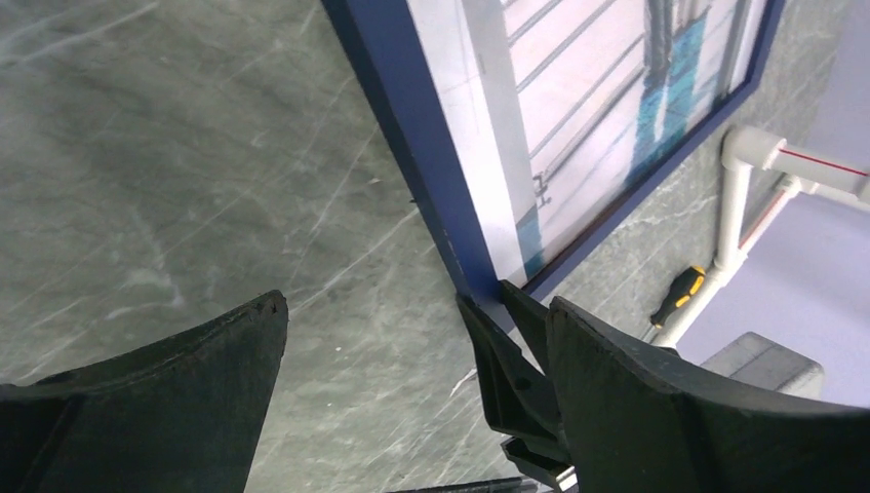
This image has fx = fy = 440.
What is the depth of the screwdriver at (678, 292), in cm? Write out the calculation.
Physical size ≈ 10.4 cm
Edge pixels: (650, 321), (703, 268)
Size in the image = √((703 - 650)² + (321 - 268)²) = 75 px
Distance from the camera = focal length · physical size / size in the image = 440 · 10.4 / 75 = 61.0 cm
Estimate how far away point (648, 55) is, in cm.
27.0
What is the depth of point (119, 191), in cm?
13.8
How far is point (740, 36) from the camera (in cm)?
33.2
